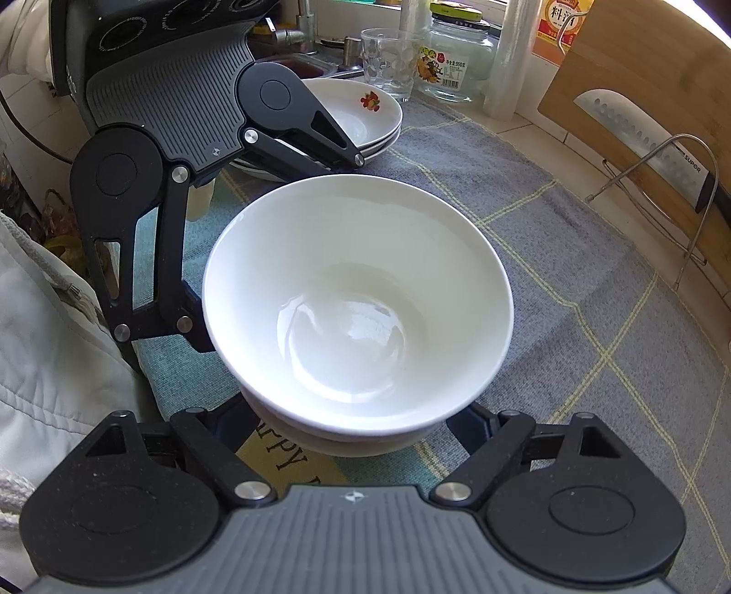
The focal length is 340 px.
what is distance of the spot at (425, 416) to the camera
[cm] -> Approximately 8.8 centimetres.
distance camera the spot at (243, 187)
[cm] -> Approximately 27.6 centimetres.
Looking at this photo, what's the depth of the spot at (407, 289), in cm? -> Approximately 14.6 centimetres.
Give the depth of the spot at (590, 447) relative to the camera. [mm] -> Approximately 71 millimetres.
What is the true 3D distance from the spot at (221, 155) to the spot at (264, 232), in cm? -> Approximately 4.6 centimetres.
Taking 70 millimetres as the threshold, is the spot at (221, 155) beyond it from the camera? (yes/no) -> Yes.
